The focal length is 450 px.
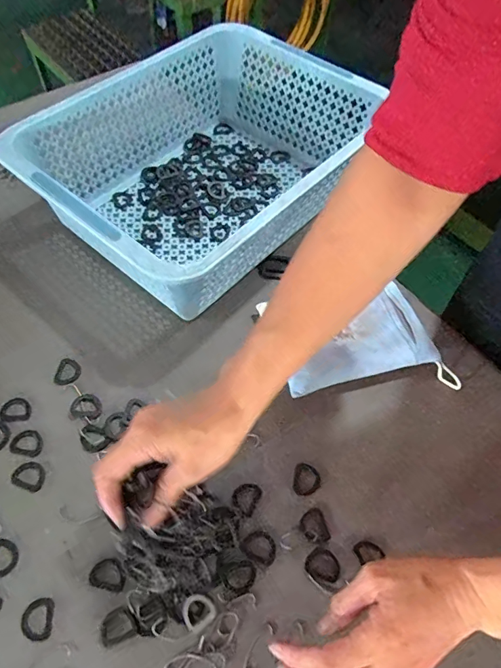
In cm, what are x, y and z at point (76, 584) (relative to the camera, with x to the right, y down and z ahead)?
(-14.3, 20.5, 34.9)

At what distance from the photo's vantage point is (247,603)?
349 millimetres

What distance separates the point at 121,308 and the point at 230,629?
334 millimetres

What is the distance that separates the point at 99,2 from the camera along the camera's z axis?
1.93 m

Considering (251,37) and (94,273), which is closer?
(94,273)

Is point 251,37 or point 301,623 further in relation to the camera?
point 251,37

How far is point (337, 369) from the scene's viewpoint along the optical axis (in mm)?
453

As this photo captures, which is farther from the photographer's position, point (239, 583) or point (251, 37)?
point (251, 37)

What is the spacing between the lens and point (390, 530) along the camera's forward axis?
0.39 m

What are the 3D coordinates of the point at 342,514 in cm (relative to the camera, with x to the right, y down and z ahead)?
(8.1, 16.1, 39.5)

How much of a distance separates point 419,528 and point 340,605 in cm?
12.4

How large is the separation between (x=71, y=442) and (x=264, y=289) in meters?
0.27

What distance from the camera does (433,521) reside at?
0.40 metres

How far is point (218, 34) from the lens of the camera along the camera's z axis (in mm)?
635

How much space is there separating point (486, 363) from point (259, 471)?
279 millimetres

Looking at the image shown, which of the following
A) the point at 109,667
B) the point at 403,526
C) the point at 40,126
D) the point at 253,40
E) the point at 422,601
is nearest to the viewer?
the point at 422,601

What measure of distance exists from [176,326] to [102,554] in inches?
9.42

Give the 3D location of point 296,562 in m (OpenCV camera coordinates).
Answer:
(0.039, 0.193, 0.369)

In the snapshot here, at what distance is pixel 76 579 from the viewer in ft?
1.15

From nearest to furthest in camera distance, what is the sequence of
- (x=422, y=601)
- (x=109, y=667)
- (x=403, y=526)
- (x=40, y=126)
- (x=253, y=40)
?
(x=422, y=601)
(x=109, y=667)
(x=403, y=526)
(x=40, y=126)
(x=253, y=40)

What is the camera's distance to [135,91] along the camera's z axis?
0.57m

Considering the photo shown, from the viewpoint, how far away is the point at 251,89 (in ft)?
2.21

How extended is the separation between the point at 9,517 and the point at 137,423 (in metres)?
0.18
